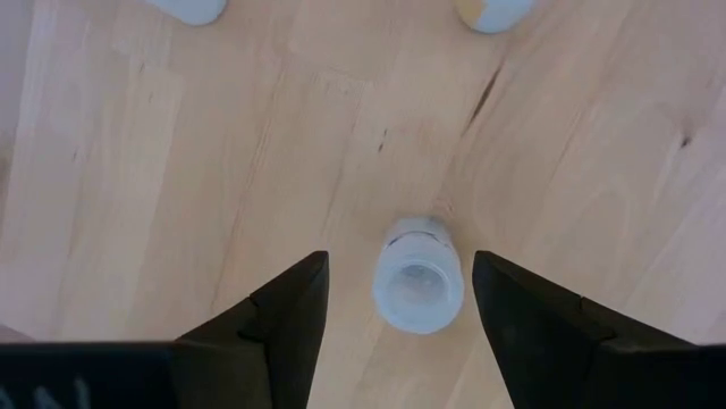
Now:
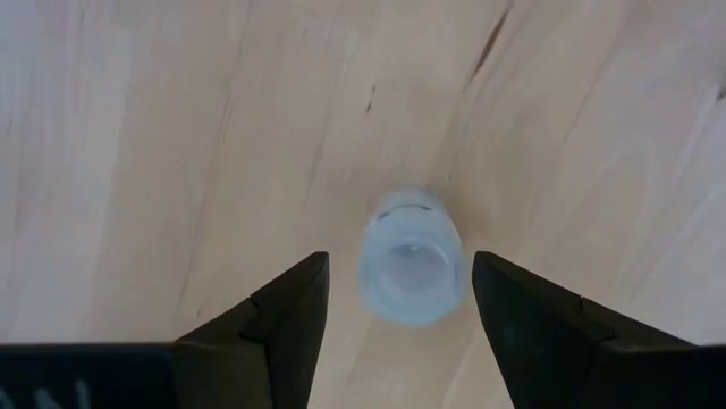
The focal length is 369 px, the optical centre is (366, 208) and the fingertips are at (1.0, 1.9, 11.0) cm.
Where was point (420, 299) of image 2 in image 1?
[425, 312]
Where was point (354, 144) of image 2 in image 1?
[368, 178]
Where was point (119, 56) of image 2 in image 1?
[171, 98]
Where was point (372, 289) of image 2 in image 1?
[384, 302]
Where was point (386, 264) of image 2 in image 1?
[397, 281]
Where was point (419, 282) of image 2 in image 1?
[424, 297]
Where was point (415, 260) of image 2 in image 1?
[421, 279]
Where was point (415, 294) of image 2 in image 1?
[421, 308]
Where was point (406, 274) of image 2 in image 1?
[414, 291]
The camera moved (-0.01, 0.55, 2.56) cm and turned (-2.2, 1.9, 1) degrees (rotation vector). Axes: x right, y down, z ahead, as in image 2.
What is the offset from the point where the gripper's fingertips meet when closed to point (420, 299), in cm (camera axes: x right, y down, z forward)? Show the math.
In image 1: (425, 312)
Lens distortion: small
With the camera's turn undone = (425, 312) rotated by (2.2, -1.9, -1) degrees = (414, 295)
Parallax in x = 414 - 420 = -6 px, too small to triangulate
Estimated depth ≈ 10.8 cm
Right of the camera = (x - centre x) × depth / focal length = (420 - 366) × 10.8 / 369 = 1.6 cm
Down from the camera = (y - centre y) × depth / focal length = (299 - 208) × 10.8 / 369 = 2.7 cm
Offset = (right, down, depth) - fingertips = (1.6, 2.7, 10.8) - (1.0, 1.9, 11.0) = (0.6, 0.8, -0.2) cm
Between the fingers? yes
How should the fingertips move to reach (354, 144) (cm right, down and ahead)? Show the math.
In image 1: (368, 178)
Lens distortion: small
With the camera's turn undone = (368, 178) rotated by (2.2, -1.9, -1) degrees = (355, 164)
Parallax in y = 164 - 144 = 20 px
Pixels from centre = 164 - 208 = -44 px
Depth = (focal length × move down - pixels from centre × move ahead) / parallax = (369 × 0.55 - (-44) × 2.56) / 20 = (202.95 - (-112.64)) / 20 = 315.59 / 20 = 15.8 cm
Right of the camera = (x - centre x) × depth / focal length = (354 - 366) × 15.8 / 369 = -0.5 cm
Down from the camera = (y - centre y) × depth / focal length = (144 - 208) × 15.8 / 369 = -2.7 cm
Offset = (right, down, depth) - fingertips = (-0.5, -2.7, 15.8) - (1.0, 1.9, 11.0) = (-1.5, -4.6, 4.8) cm
Between the fingers? no
